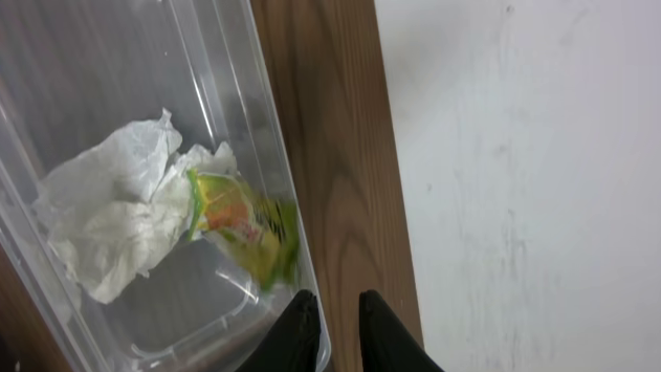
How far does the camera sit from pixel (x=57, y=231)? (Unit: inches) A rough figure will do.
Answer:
Estimated at 8 inches.
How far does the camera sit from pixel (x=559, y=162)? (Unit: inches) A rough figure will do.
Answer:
That's 12 inches.
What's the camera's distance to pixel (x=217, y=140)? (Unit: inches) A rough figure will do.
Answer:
11 inches from the camera.
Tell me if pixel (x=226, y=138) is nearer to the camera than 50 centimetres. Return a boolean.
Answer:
True
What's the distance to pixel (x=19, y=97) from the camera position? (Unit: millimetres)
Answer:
I'd say 209 millimetres.
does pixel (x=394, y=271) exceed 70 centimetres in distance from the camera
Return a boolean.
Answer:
False
